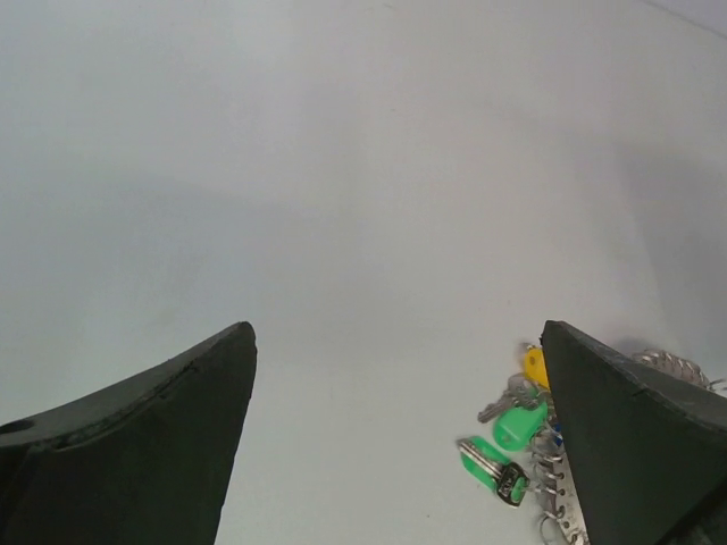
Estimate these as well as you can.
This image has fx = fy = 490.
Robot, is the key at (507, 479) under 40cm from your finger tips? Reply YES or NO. YES
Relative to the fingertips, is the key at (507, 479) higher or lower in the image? lower
